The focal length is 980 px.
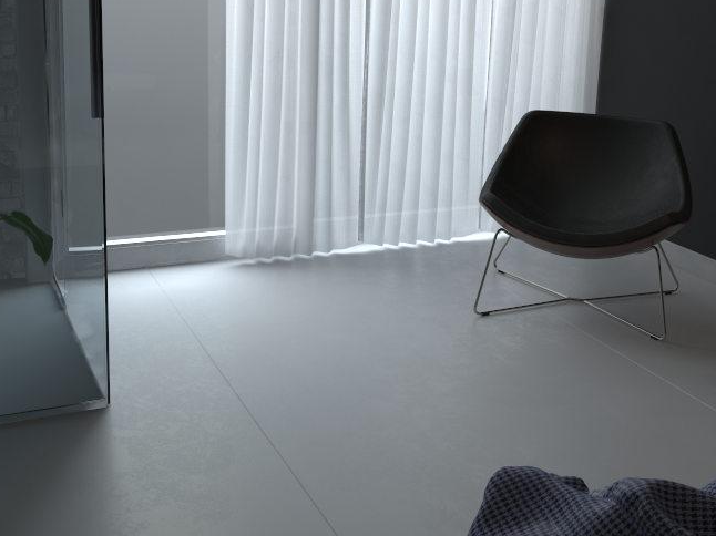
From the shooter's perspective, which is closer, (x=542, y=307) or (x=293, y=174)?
(x=542, y=307)

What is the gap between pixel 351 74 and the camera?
13.5 ft

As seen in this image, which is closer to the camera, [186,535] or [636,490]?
[636,490]

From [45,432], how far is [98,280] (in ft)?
1.39

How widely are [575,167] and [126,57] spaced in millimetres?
1854

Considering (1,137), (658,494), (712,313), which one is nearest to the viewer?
(658,494)

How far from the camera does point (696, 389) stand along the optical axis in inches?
122

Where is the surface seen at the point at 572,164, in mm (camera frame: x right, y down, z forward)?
(879, -423, 3960)

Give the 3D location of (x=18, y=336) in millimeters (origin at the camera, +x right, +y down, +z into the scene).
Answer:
(-918, 180, 2723)

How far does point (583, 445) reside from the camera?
2729mm

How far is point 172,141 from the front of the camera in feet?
13.1

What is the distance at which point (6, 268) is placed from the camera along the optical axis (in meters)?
2.65

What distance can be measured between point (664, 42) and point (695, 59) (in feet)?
0.68

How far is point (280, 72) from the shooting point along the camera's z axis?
3.93 m

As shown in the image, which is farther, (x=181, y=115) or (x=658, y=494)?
(x=181, y=115)

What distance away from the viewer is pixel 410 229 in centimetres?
443

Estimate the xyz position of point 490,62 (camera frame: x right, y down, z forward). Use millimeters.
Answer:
(599, -928, 4342)

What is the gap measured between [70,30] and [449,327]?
1690 millimetres

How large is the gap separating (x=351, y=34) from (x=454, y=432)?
195cm

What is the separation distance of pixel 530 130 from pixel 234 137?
121 centimetres

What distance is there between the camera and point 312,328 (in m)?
3.49

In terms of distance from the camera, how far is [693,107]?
13.3 feet

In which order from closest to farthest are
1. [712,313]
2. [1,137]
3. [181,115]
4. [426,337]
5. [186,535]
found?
[186,535], [1,137], [426,337], [712,313], [181,115]
